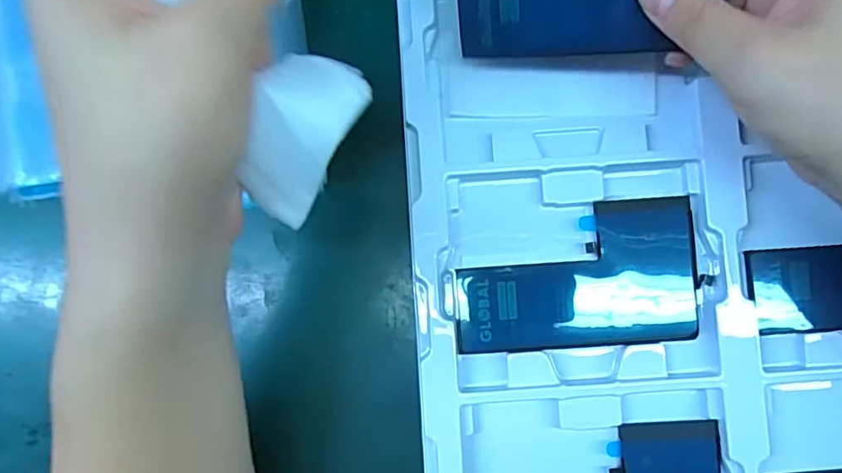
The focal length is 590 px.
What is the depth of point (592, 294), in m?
0.267
